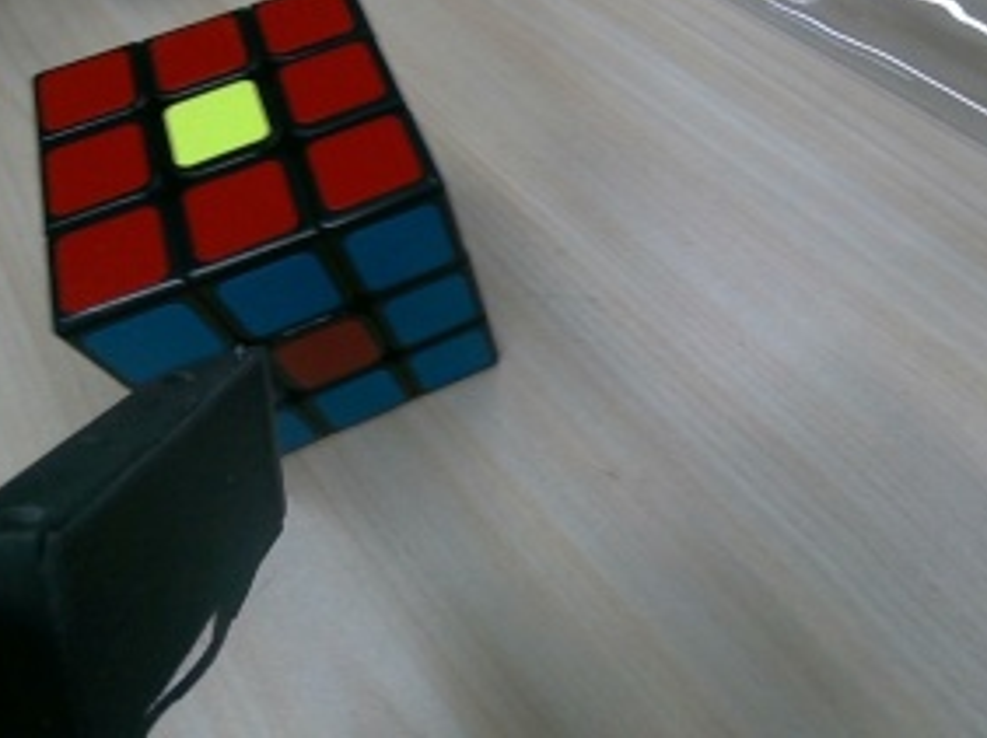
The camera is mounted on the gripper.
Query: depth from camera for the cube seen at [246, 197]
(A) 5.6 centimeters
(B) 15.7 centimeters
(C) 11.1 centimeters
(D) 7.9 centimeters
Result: C
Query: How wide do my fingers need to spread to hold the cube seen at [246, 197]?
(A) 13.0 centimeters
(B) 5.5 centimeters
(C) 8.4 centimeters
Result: B
